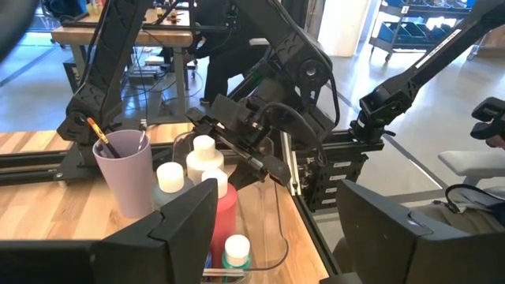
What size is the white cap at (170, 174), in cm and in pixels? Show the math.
True span ~ 3.3 cm
Edge pixels: (167, 162), (174, 191)
Span in pixels = sqrt((174 - 167)**2 + (191 - 162)**2) = 30 px
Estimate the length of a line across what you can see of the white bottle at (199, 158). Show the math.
True span ~ 3.9 cm
Edge pixels: (187, 165), (216, 150)
Span in pixels = sqrt((216 - 187)**2 + (165 - 150)**2) = 33 px
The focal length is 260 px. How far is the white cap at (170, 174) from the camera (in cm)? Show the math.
Distance from the camera = focal length * true span / span in pixels = 260 * 3.3 / 30 = 28.6 cm
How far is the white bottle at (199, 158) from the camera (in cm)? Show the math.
Distance from the camera = focal length * true span / span in pixels = 260 * 3.9 / 33 = 30.7 cm
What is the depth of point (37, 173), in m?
0.47
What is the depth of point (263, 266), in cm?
36.8
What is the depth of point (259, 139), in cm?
36.7
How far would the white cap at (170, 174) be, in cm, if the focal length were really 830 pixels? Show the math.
Distance from the camera = focal length * true span / span in pixels = 830 * 3.3 / 30 = 91.3 cm
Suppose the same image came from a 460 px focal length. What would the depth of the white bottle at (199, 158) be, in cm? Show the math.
Distance from the camera = focal length * true span / span in pixels = 460 * 3.9 / 33 = 54.4 cm
